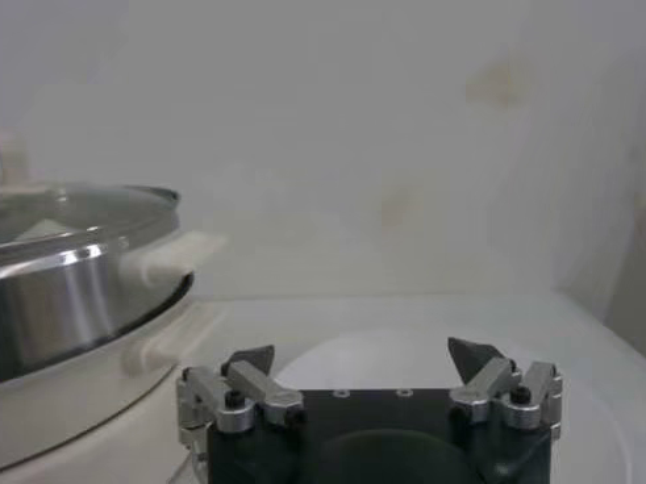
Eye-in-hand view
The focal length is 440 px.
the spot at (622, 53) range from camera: 0.59 m
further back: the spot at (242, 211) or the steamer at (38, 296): the spot at (242, 211)
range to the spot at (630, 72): 0.59 m
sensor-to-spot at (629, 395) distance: 0.42 m
